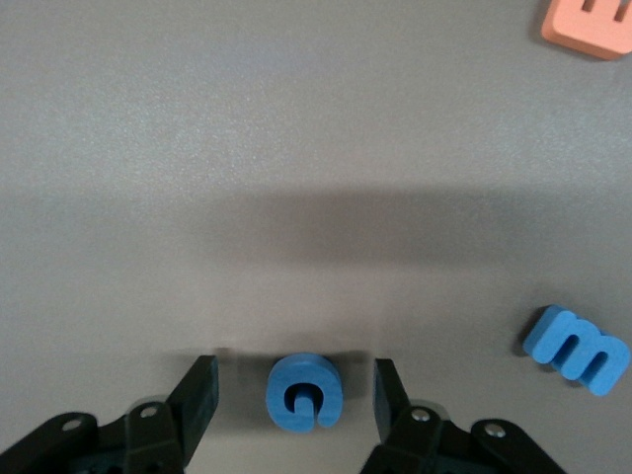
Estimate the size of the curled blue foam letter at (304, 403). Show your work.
Physical size ≈ 3.3 cm
Edge pixels: (304, 353), (304, 432)
Apparent size = 432 - 353 = 79 px
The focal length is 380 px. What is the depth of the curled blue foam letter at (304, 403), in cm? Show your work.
Depth = focal length × physical size / apparent size = 380 × 3.3 / 79 = 15.9 cm
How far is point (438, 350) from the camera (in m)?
0.16
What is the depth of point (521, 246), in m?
0.15
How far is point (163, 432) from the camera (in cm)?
10.1
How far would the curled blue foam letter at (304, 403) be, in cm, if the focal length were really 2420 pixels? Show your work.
Depth = focal length × physical size / apparent size = 2420 × 3.3 / 79 = 101.1 cm
